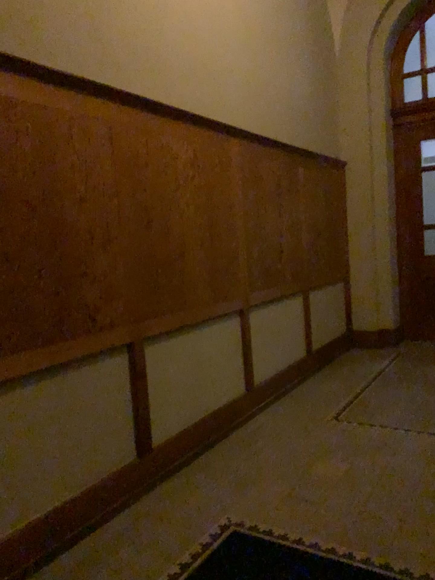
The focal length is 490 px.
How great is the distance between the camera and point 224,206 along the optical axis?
359cm

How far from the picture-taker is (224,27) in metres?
3.71

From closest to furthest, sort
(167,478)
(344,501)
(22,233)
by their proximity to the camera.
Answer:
1. (22,233)
2. (344,501)
3. (167,478)

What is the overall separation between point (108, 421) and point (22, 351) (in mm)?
708

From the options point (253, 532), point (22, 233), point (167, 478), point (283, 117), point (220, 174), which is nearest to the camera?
point (22, 233)

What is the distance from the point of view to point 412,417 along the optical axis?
359cm

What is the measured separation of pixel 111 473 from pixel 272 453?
1.08 m

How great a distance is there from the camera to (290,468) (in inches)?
116

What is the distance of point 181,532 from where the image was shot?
2.36m

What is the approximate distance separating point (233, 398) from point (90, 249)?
179cm

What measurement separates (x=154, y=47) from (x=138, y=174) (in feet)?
2.76

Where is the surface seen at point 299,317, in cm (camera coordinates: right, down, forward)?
(80, 33, 474)

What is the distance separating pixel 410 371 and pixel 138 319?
10.2 feet

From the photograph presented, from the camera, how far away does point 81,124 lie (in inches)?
95.9

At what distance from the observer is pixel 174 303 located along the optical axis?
3.08 m

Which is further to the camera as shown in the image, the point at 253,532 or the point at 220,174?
the point at 220,174

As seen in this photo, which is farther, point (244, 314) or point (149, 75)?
point (244, 314)

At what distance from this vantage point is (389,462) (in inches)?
116

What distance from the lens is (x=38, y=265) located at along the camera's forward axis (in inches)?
86.9

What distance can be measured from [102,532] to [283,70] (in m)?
4.14

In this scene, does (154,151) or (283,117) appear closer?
(154,151)

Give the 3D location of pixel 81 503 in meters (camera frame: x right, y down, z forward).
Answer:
(-0.67, 1.09, 2.42)

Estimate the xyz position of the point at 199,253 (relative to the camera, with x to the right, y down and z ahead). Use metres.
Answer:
(-0.12, -0.20, 3.31)
